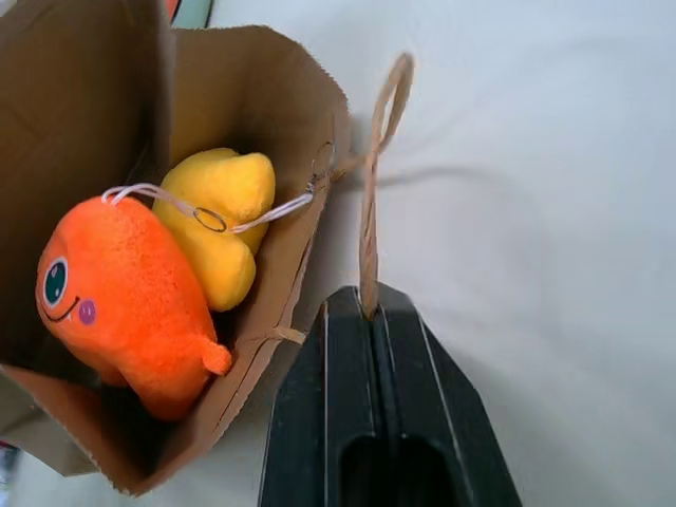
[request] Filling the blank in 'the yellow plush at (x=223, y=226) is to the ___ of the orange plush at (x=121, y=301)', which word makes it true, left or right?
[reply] right
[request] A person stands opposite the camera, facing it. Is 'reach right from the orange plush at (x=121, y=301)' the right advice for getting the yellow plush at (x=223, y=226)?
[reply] no
